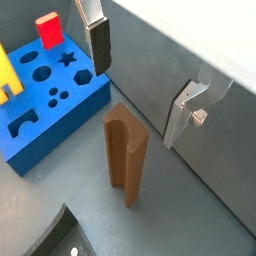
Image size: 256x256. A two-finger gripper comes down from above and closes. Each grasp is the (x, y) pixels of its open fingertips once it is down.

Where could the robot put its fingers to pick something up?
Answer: [[95, 137], [157, 151]]

